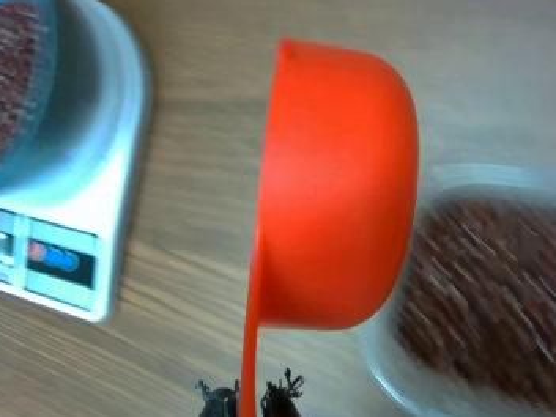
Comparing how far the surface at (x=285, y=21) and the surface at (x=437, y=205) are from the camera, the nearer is the surface at (x=437, y=205).
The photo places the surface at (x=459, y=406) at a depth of 258 mm.
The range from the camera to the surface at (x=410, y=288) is 263 mm.
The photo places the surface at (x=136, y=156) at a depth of 345 mm.
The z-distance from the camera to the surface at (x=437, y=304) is 259 mm.
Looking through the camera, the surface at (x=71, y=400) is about 366 mm away.
